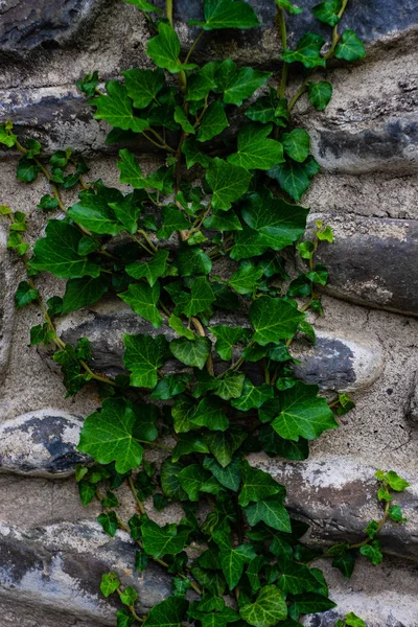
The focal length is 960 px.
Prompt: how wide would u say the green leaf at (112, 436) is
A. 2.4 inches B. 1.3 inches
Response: A. 2.4 inches

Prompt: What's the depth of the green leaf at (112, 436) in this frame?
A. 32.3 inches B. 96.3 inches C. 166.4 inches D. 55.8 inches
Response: A. 32.3 inches

